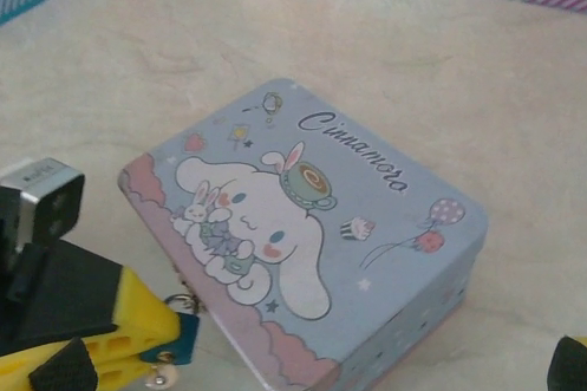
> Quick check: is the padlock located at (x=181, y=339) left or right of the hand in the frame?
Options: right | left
left
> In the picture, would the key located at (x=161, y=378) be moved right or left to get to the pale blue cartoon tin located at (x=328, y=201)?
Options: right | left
right
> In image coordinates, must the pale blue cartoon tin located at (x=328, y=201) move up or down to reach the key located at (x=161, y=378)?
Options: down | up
down
